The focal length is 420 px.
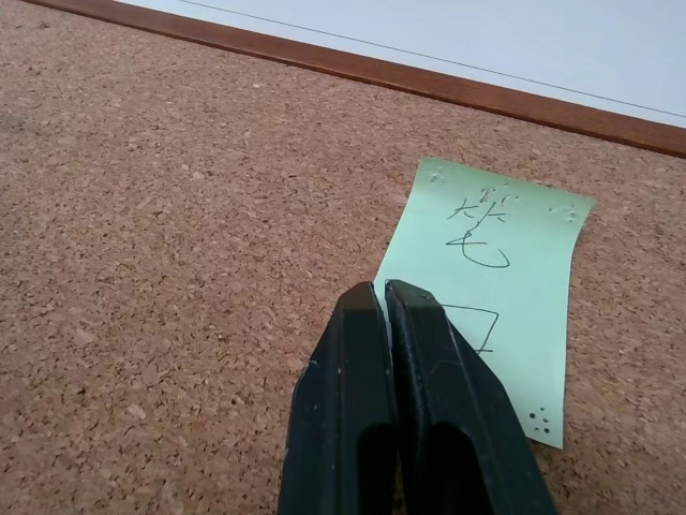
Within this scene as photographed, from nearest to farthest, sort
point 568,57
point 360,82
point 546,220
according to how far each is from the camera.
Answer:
1. point 546,220
2. point 360,82
3. point 568,57

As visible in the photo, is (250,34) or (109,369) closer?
(109,369)

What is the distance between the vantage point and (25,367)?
0.097 metres

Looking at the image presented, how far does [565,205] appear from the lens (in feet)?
0.422

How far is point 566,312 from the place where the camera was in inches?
4.33

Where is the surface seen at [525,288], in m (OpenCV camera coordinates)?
(0.051, 0.008, 0.114)

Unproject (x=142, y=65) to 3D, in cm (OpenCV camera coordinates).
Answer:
(-8.6, -8.4, 18.3)

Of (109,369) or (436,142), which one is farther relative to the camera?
(436,142)

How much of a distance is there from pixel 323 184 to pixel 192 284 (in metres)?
0.053

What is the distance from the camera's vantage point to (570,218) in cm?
12.7

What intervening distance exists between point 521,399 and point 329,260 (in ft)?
0.194

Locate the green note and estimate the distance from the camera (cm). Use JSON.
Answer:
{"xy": [487, 290], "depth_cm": 11.3}

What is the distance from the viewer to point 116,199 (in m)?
0.132

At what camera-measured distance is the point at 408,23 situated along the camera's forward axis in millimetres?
246

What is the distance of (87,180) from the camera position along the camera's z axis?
13.7 centimetres

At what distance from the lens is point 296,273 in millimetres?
116

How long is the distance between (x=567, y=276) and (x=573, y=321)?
14mm
